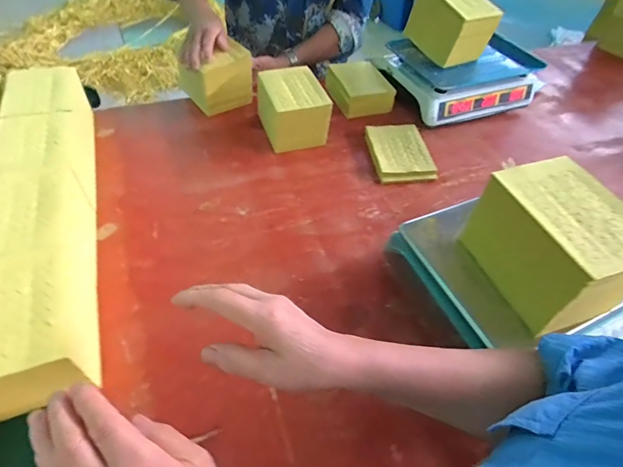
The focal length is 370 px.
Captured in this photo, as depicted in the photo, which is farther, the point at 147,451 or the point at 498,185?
the point at 498,185

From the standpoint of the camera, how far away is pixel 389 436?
0.46 metres

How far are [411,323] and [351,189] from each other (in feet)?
0.96

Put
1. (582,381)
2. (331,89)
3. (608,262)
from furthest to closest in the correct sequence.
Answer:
(331,89) > (608,262) > (582,381)

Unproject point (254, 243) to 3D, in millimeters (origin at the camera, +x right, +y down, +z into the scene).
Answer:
(-97, 17, 634)

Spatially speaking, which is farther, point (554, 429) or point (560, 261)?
point (560, 261)

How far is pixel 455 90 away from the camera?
2.684 feet

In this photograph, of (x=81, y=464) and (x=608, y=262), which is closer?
(x=81, y=464)

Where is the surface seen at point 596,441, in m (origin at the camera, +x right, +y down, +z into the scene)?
(0.168, 0.123, 0.218)

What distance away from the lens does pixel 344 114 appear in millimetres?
896

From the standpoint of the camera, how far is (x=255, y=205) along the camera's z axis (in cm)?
68.9

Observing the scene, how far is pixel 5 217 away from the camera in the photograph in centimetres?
49.8

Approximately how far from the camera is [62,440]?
9.93 inches

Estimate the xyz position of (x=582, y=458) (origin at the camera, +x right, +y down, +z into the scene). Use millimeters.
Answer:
(158, 131, 215)

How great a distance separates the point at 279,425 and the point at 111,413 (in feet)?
0.83

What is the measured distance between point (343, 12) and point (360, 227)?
2.034ft

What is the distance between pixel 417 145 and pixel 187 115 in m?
0.53

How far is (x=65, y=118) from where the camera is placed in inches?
25.53

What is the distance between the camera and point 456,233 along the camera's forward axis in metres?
0.53

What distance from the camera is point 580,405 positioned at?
249 mm

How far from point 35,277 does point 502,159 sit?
88.4 centimetres

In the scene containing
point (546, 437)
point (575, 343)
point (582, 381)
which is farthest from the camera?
point (575, 343)

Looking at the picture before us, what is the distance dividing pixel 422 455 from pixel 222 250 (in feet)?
1.35
